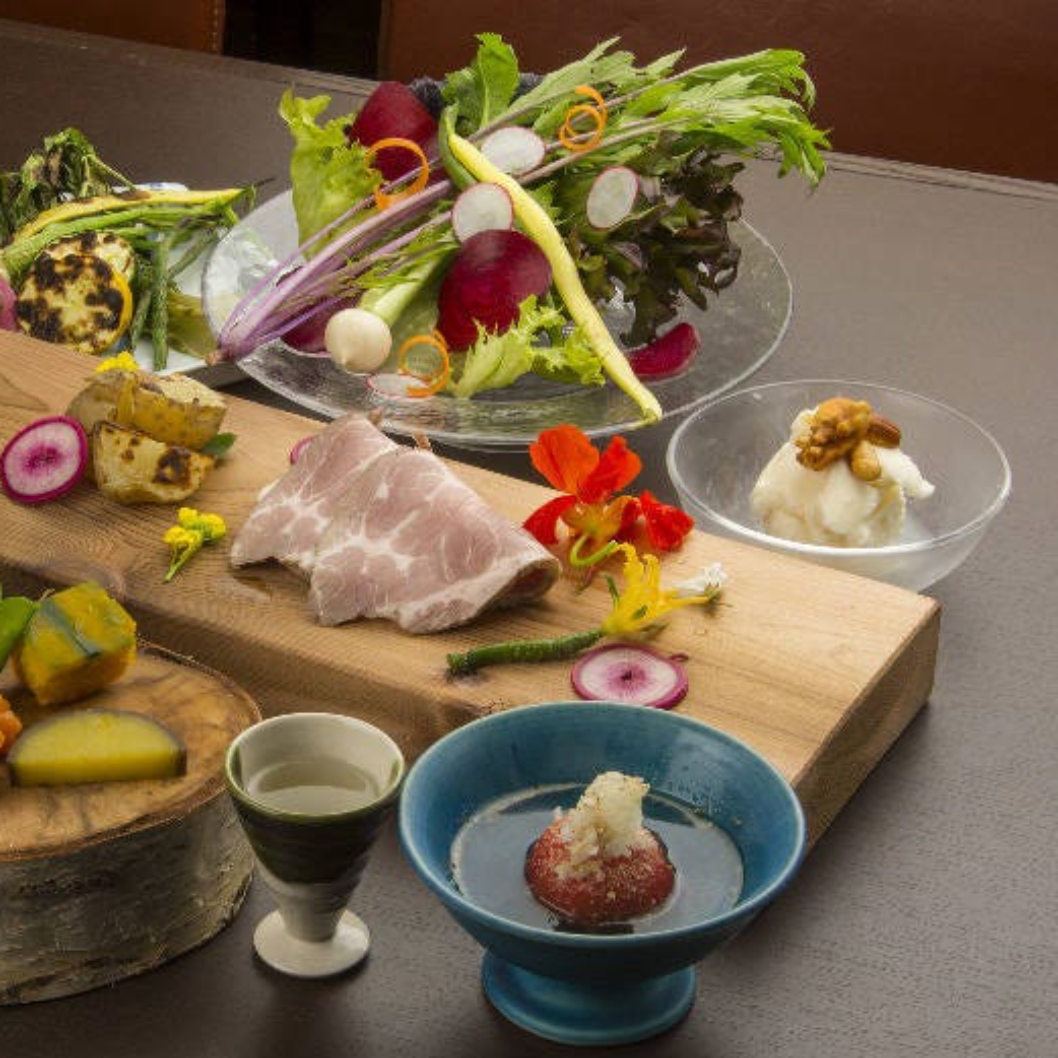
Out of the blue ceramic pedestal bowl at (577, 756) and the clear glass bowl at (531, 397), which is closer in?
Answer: blue ceramic pedestal bowl
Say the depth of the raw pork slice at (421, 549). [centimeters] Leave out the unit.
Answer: 103.0
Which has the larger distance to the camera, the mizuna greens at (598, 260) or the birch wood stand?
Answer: mizuna greens
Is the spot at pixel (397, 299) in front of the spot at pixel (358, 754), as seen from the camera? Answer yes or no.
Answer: No.
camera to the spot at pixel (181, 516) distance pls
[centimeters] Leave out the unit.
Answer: 107.1
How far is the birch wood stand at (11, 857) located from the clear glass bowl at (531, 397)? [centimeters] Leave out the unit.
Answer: 36.9
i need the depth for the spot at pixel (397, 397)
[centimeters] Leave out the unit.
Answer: 117.6
